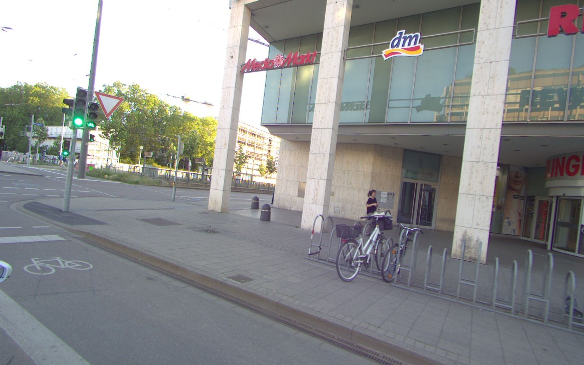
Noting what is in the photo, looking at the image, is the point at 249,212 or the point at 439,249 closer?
the point at 439,249

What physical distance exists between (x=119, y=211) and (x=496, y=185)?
39.8 feet

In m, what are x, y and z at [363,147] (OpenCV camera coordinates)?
(3.91, -2.33, 16.67)

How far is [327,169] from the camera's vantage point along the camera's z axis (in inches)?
433

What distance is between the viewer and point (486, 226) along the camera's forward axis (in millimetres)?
8327

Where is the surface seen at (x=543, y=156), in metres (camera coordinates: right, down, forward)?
(11.66, -1.54, 13.98)

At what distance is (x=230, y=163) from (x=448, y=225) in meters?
12.6

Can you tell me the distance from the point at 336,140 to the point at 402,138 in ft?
14.1

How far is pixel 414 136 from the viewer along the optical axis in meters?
13.1

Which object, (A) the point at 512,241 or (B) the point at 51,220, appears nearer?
(B) the point at 51,220

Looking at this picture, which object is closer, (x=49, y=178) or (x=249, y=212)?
(x=249, y=212)

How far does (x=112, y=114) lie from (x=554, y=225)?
18.6m

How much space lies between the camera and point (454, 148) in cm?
1463

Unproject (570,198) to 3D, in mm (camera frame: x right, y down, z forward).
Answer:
(11894, 318, 12865)

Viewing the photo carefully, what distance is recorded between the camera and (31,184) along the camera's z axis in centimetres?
1572

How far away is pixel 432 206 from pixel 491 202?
503 inches

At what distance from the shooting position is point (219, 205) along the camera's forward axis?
45.0 feet

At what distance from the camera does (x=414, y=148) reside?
15929 millimetres

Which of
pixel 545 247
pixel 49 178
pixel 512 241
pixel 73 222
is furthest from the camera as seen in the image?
pixel 49 178

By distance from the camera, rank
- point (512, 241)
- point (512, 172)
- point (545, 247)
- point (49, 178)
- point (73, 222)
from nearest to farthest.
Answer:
point (73, 222)
point (545, 247)
point (512, 241)
point (512, 172)
point (49, 178)

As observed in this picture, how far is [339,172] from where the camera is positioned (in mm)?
17252

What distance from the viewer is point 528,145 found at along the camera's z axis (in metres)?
12.2

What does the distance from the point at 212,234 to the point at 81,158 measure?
60.5 feet
